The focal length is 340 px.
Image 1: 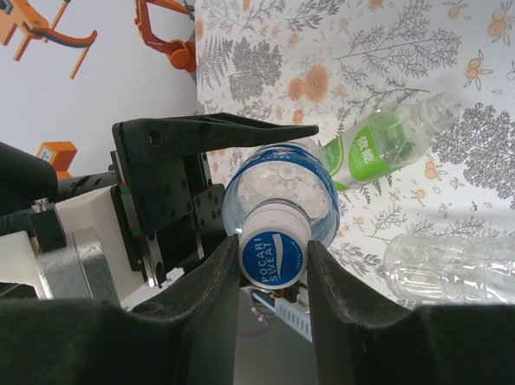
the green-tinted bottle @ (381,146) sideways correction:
4 inches to the right
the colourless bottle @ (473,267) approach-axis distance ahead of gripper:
3 inches
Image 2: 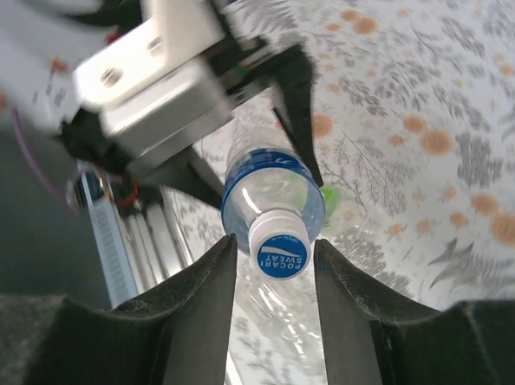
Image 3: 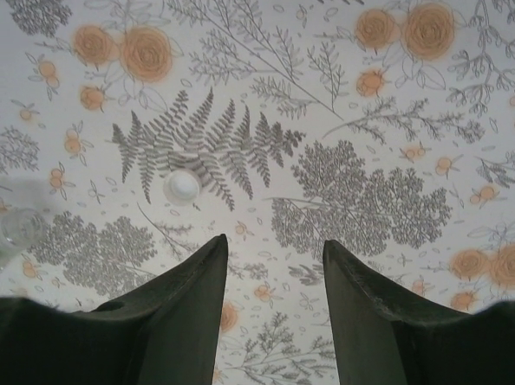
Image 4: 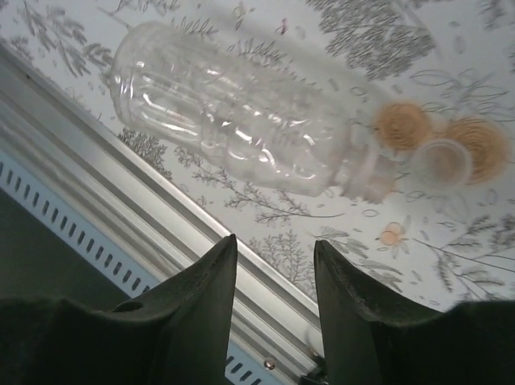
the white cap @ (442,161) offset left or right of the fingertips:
4 inches to the right
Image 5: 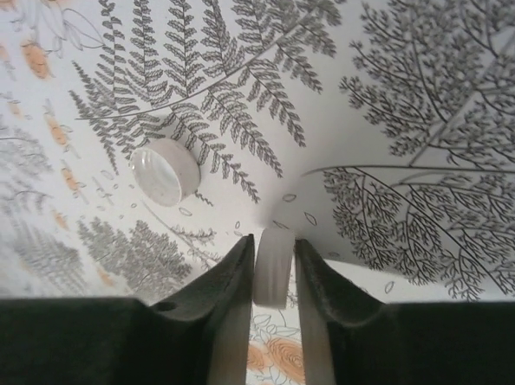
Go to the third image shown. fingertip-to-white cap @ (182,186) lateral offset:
3 inches to the left
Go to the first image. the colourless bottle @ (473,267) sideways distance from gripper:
7 inches to the right
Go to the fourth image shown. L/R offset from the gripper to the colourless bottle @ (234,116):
1 inch to the left
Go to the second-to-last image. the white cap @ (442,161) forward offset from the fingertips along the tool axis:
3 inches
